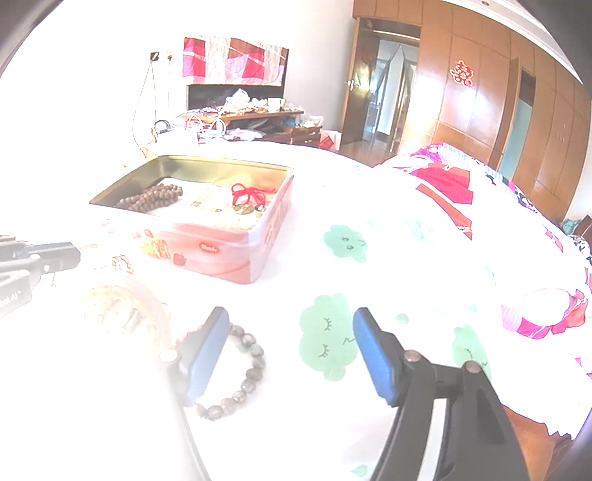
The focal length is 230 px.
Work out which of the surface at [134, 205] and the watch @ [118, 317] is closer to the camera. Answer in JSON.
{"estimate": "watch @ [118, 317]"}
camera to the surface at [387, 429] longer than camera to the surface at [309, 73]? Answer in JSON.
{"estimate": false}
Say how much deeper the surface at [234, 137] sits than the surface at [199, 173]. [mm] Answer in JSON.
{"estimate_mm": 911}
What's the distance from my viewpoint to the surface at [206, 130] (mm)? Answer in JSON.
{"estimate_mm": 1137}
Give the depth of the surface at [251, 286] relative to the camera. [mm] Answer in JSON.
{"estimate_mm": 169}
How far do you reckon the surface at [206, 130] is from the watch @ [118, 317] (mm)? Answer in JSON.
{"estimate_mm": 1324}
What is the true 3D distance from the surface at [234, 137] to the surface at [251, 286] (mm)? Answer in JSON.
{"estimate_mm": 1279}
